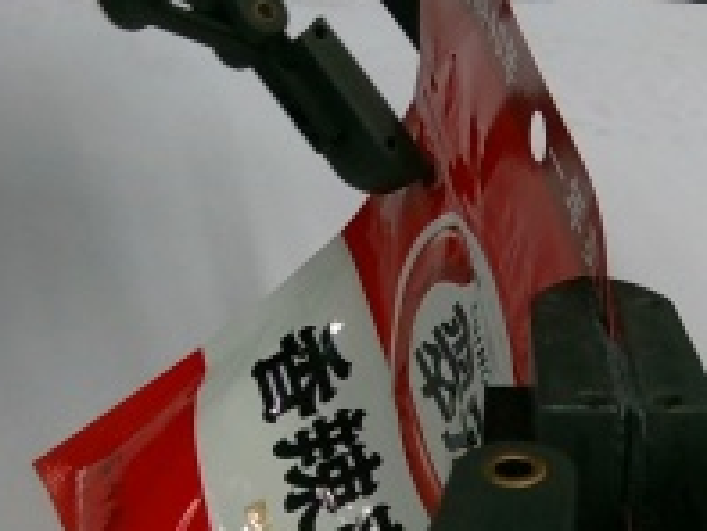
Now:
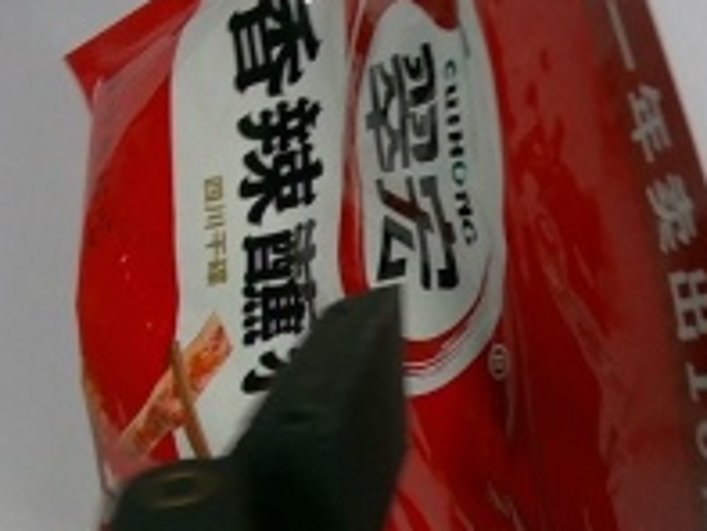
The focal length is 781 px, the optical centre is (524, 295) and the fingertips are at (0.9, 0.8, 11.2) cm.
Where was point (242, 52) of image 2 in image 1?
[269, 390]
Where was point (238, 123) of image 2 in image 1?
[274, 448]
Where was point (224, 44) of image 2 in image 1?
[249, 389]
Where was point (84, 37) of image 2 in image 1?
[61, 439]
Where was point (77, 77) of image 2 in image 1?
[51, 475]
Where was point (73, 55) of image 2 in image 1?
[48, 456]
